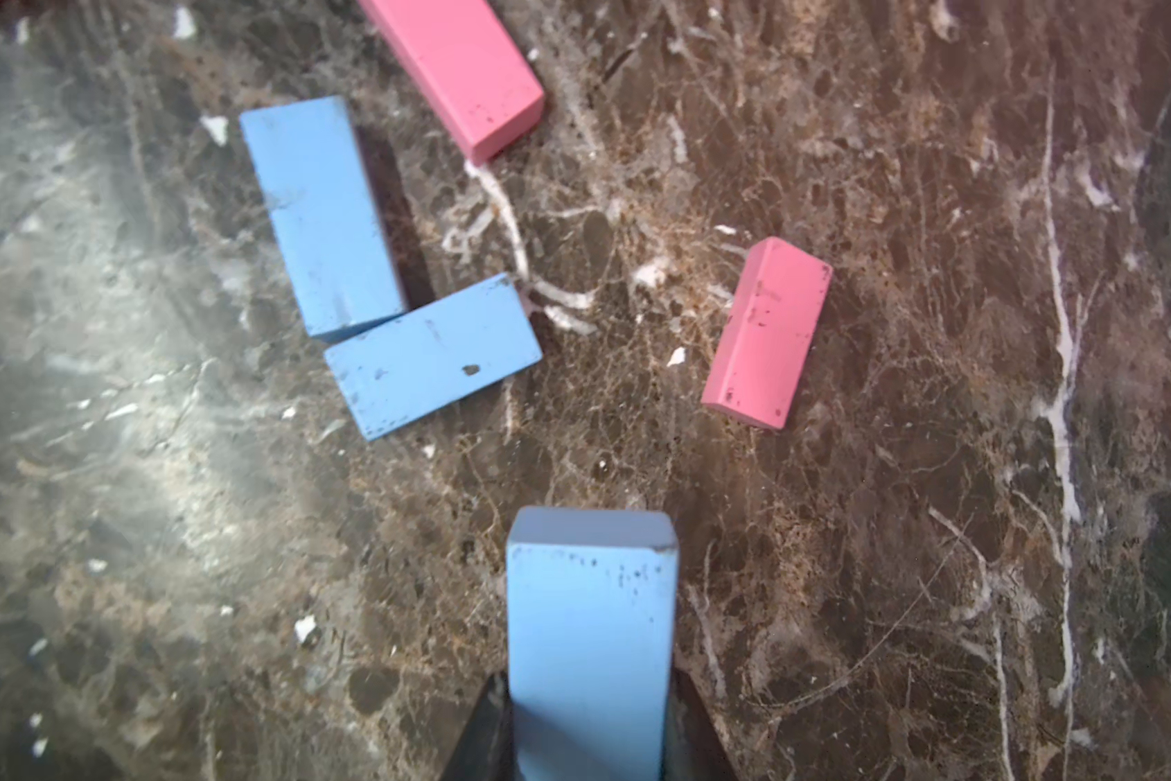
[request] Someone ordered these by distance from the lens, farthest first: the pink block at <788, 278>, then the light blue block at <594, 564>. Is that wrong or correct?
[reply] correct
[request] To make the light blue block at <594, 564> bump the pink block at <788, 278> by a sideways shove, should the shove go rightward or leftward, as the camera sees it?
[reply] rightward
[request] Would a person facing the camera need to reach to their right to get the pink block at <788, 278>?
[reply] no
